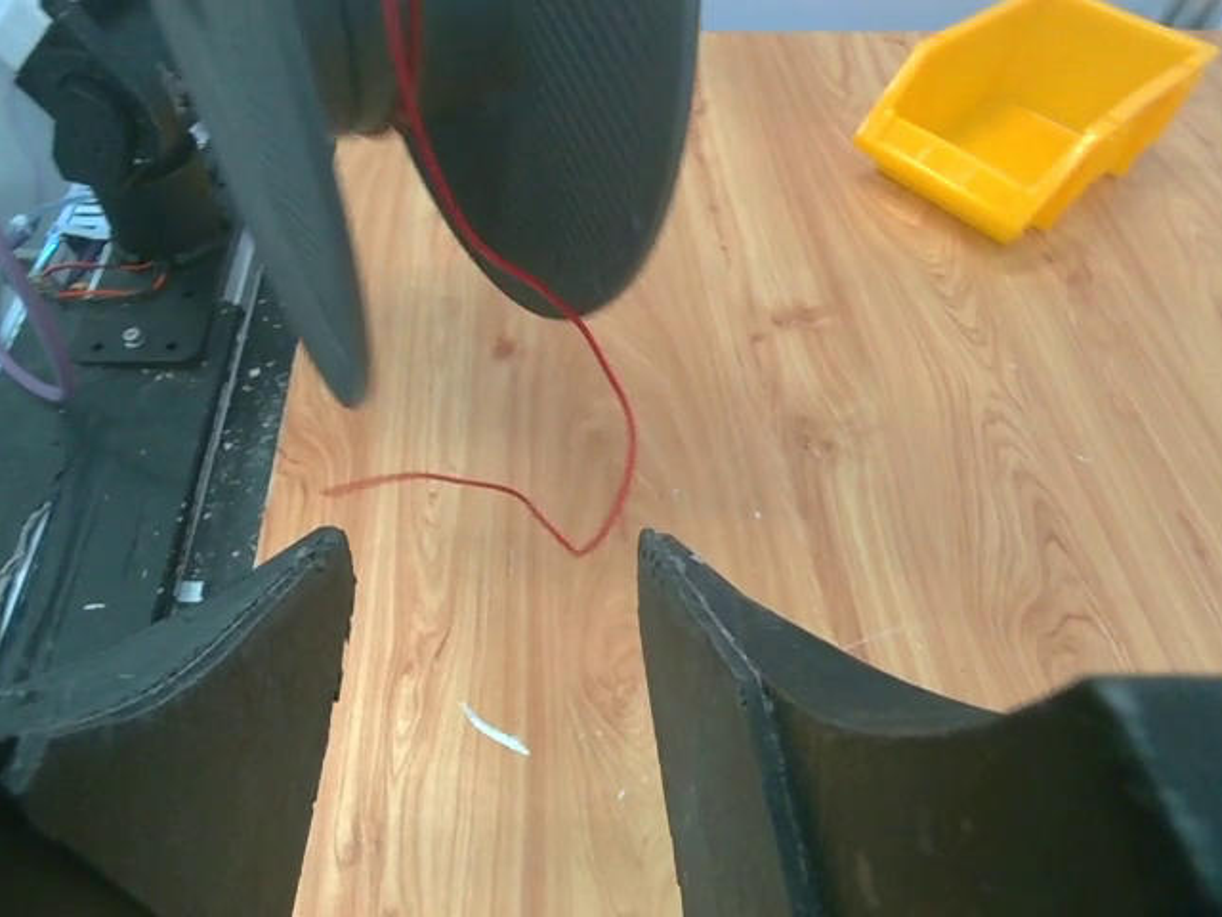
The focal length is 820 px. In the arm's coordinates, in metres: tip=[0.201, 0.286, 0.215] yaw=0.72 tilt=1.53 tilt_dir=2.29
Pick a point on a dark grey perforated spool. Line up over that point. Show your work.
Dark grey perforated spool: at (558, 77)
Where the gripper would land: (491, 828)
Gap right in the picture: about 0.010 m
Gap up in the picture: about 0.081 m
Picture right, in the arm's axes = (cos(yaw), sin(yaw)) = (cos(0.72), sin(0.72)) = (0.752, 0.659)
Picture up, in the arm's axes = (-sin(yaw), cos(yaw)) = (-0.659, 0.752)
Move = gap right * picture right + gap up * picture up = 0.010 * (0.752, 0.659) + 0.081 * (-0.659, 0.752) = (-0.046, 0.068) m
Goal = tip + move = (0.201, 0.286) + (-0.046, 0.068) = (0.155, 0.354) m
Length of the move = sqrt((-0.046)^2 + 0.068^2) = 0.082 m
Lined up to begin with (within 0.02 m)? 0.082 >= 0.02, so no
